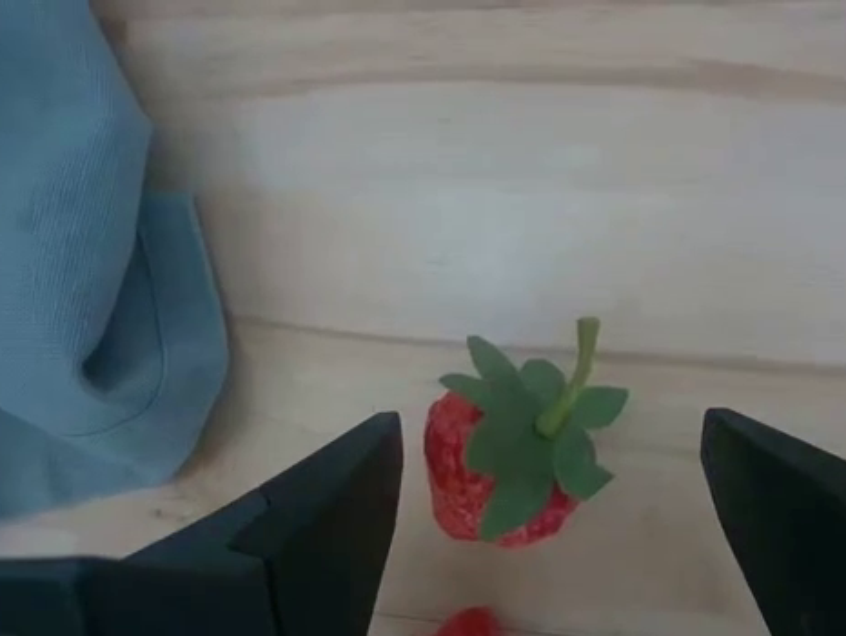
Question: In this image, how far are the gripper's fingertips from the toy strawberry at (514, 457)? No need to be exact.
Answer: 1 cm

